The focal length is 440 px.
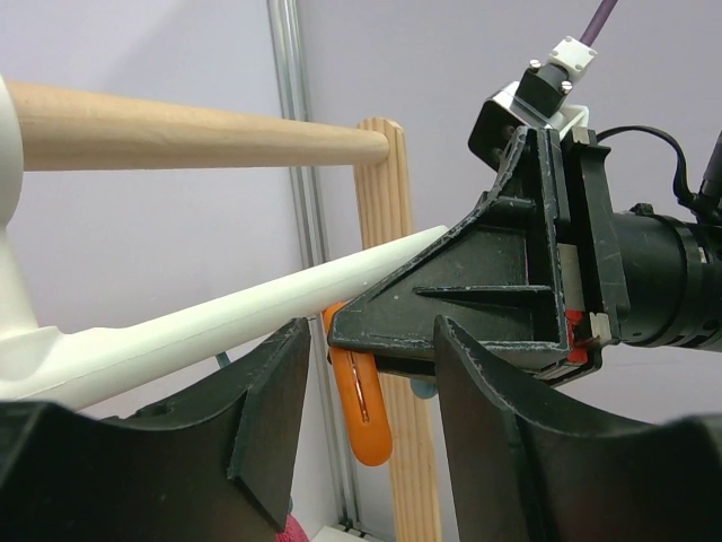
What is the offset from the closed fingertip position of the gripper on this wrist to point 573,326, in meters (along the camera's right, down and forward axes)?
(0.074, 0.001, 0.009)

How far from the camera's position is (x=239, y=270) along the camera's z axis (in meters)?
0.57

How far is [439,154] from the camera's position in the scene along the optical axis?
56.5 centimetres

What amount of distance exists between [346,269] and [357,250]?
0.47 meters

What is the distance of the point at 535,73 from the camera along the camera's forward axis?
0.717 feet

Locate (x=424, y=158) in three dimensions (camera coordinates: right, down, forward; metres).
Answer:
(0.076, -0.148, 0.576)

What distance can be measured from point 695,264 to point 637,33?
383 millimetres

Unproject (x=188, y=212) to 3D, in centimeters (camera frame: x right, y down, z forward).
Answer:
(-20.3, -6.7, 50.2)

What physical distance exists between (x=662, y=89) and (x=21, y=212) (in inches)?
23.73

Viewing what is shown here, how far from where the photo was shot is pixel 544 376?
0.563ft

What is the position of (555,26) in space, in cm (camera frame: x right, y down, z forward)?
(20.4, -26.5, 47.2)

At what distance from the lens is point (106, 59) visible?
42.0cm

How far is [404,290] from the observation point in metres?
0.17

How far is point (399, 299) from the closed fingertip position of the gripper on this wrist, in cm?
2.1

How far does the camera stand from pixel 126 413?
1.434ft

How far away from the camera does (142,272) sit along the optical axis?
0.45 metres

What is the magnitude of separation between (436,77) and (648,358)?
0.41 metres

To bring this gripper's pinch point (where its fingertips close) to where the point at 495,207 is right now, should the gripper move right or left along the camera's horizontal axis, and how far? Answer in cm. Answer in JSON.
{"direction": "right", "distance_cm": 5.0}

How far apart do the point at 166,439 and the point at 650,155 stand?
0.53m

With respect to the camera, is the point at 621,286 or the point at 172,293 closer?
the point at 621,286

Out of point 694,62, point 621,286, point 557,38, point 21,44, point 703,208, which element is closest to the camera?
point 621,286

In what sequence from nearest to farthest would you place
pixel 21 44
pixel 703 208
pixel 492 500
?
pixel 492 500 < pixel 703 208 < pixel 21 44

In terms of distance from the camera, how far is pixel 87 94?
155 mm

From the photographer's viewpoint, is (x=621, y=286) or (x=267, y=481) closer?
(x=267, y=481)

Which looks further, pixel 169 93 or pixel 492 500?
pixel 169 93

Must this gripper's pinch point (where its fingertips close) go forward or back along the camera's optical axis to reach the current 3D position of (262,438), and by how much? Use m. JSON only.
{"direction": "back", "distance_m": 0.062}

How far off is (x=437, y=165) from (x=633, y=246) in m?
0.41
